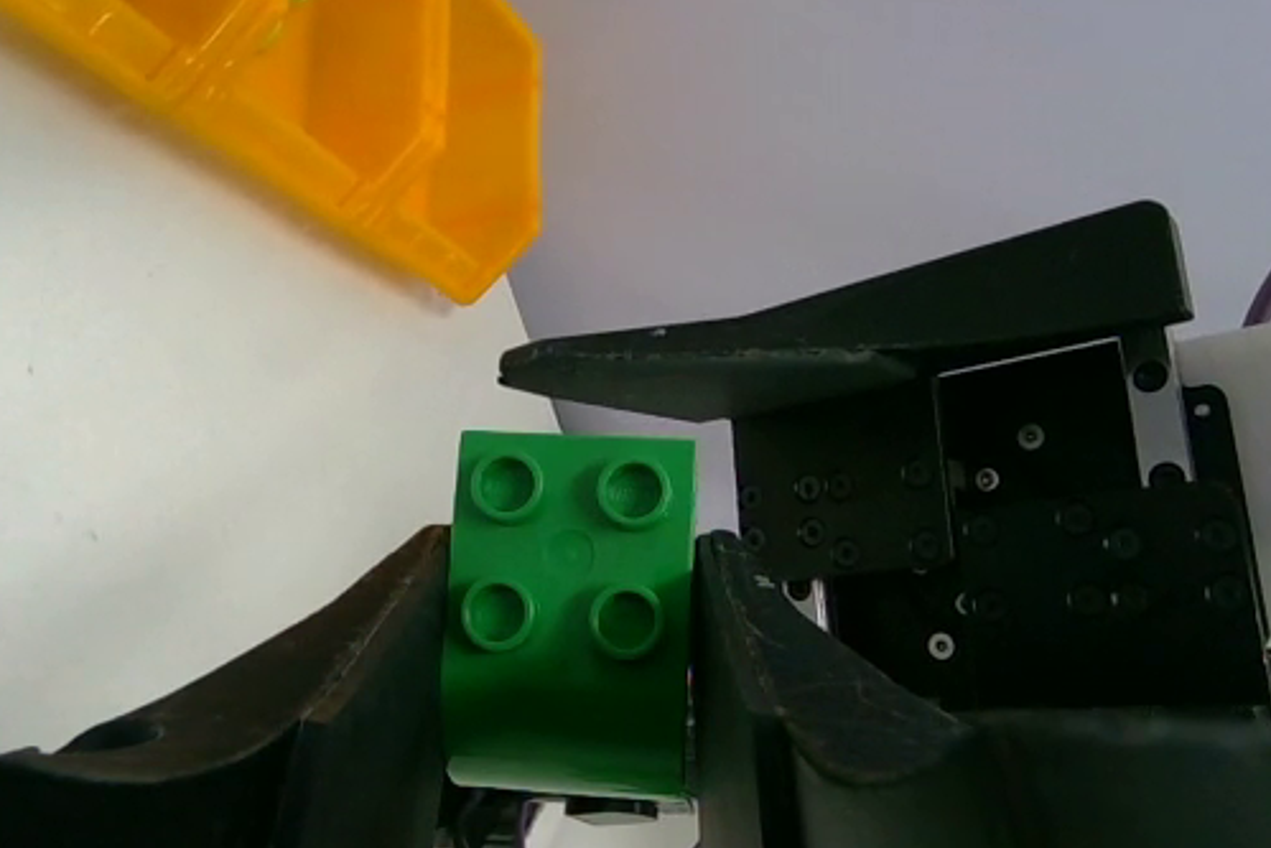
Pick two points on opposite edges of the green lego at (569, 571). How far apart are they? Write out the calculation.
Actual span: about 4.6 cm
Edges: (561, 793), (575, 437)
Span in the image = sqrt((575 - 561)^2 + (793 - 437)^2) = 356 px
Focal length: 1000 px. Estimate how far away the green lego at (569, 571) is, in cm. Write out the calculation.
Distance from the camera = focal length * actual span / span in the image = 1000 * 4.6 / 356 = 12.9 cm
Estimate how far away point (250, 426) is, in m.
0.475
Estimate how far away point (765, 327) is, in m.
0.175
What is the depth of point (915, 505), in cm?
19.8
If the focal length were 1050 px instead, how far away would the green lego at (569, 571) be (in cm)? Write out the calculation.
Distance from the camera = focal length * actual span / span in the image = 1050 * 4.6 / 356 = 13.6 cm
